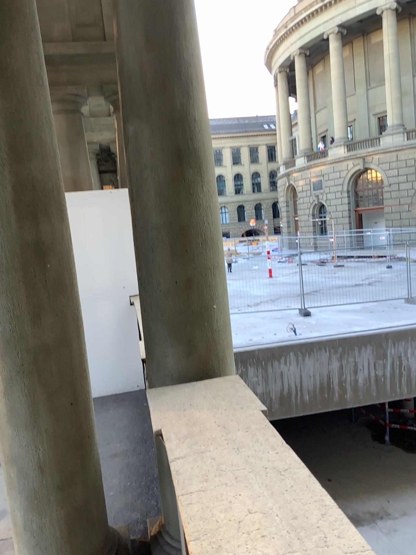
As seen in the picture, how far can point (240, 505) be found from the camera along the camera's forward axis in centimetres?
103

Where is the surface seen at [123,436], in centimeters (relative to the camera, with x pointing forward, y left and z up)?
(368, 67, -132)

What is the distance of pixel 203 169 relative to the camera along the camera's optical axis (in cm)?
200

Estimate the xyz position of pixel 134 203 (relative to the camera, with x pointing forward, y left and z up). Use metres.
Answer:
(1.97, 0.31, 0.29)

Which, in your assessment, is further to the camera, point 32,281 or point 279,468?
point 32,281

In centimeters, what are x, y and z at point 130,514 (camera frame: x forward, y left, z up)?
(261, 44, -137)

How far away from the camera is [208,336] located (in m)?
2.00

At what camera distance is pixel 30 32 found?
6.05ft

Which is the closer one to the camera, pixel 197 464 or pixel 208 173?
pixel 197 464

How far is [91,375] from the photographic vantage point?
15.4 feet

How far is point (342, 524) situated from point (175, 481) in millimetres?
437

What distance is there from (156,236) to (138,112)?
1.68ft

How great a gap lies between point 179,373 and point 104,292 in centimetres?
286

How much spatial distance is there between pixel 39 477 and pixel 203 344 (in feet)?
2.83

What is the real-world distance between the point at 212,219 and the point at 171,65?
65 cm

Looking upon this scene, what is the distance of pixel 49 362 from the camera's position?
1887 millimetres

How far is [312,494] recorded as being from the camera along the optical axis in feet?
3.45

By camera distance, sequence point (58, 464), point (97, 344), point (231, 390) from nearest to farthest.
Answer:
point (231, 390)
point (58, 464)
point (97, 344)

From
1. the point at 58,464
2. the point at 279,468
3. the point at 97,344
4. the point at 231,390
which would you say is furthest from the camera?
the point at 97,344

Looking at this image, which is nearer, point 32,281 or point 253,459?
point 253,459

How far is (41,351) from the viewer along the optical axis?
6.12 feet

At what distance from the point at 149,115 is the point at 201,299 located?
0.80 meters

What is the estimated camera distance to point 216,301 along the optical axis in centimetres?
202
